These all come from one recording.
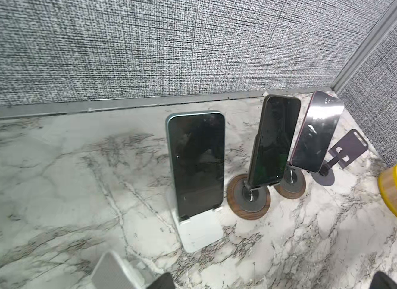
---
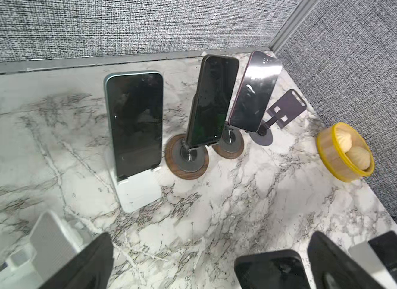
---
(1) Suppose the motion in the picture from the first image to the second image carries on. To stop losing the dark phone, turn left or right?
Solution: left
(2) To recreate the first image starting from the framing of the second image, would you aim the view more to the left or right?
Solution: left
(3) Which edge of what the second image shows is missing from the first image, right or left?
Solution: right
